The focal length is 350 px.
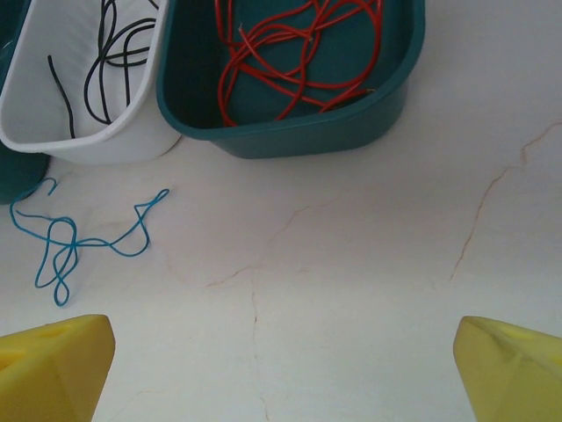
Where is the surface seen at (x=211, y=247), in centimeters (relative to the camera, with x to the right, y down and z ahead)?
(-5.0, 2.7, 25.4)

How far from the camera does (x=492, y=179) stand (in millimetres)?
198

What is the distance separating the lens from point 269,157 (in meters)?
0.244

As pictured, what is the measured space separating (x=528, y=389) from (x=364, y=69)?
0.661 feet

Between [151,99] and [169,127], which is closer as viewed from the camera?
[151,99]

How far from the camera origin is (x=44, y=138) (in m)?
0.311

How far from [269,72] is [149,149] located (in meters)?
0.112

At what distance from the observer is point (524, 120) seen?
200 mm

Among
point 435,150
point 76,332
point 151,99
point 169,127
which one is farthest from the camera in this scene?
point 169,127

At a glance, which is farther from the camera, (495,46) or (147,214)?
(147,214)

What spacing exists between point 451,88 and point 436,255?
10.9 cm

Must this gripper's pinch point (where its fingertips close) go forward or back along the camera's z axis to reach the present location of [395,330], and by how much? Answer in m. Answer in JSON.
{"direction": "forward", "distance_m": 0.102}

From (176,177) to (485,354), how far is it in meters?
0.249

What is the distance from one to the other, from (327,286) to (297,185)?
72 mm

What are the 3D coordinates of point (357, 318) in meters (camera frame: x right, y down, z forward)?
(0.047, 0.064, 0.205)

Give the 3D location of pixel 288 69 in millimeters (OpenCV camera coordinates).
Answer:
(7, -110, 266)

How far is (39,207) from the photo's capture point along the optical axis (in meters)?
0.337

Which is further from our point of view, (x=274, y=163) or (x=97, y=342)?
(x=274, y=163)

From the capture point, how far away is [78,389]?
81 mm

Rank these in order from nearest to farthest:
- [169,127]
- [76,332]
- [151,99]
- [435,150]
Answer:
[76,332] < [435,150] < [151,99] < [169,127]

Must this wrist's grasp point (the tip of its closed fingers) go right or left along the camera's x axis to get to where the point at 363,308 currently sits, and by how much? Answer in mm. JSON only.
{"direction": "right", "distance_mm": 49}

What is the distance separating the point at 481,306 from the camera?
0.604 ft

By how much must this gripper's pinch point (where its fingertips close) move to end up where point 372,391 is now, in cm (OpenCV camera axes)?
(5.1, 6.8, 9.8)

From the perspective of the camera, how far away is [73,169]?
333mm

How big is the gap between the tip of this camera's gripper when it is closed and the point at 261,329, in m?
0.138

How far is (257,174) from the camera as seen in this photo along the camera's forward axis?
0.256 m

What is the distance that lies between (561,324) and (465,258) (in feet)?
0.170
